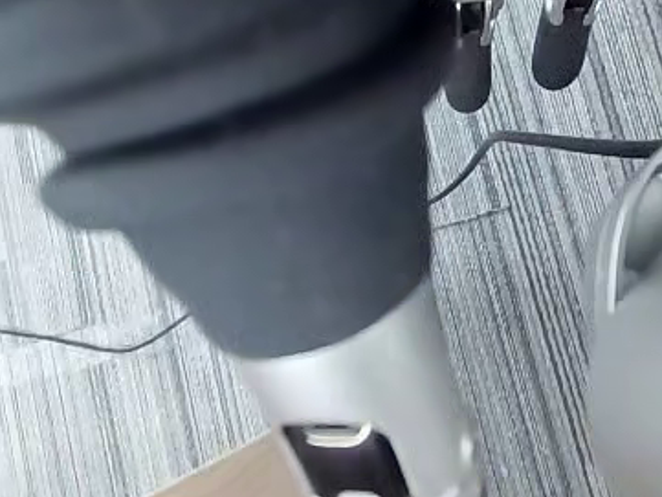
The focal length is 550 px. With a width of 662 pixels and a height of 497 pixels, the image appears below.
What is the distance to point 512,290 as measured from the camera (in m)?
0.57

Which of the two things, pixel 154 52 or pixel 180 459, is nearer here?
pixel 154 52

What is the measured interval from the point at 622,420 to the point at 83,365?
0.82 metres

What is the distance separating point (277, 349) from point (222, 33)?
1.33 inches

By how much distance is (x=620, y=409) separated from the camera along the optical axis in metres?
0.09

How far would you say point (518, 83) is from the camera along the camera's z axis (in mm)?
569

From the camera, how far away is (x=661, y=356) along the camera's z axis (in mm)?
86

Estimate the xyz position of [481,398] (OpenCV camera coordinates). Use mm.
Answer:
(159, 159, 581)

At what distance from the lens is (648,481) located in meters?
0.09

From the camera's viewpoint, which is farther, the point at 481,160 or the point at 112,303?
the point at 112,303

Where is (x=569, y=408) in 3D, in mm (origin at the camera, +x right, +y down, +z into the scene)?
(239, 160, 546)

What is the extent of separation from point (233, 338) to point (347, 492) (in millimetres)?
34

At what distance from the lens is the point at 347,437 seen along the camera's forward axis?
0.227ft

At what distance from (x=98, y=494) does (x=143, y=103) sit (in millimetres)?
863

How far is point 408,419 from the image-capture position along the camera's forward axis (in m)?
0.08

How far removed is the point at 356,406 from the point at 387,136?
33mm

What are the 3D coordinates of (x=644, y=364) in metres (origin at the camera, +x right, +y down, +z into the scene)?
(0.051, 0.019, 0.088)

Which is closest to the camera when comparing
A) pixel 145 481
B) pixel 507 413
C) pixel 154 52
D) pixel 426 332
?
pixel 154 52

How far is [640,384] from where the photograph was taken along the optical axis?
8.8cm

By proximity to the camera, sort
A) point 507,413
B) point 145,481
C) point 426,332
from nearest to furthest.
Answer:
point 426,332 → point 507,413 → point 145,481

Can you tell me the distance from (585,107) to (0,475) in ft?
3.06

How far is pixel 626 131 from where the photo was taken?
1.734ft

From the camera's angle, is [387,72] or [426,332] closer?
[387,72]
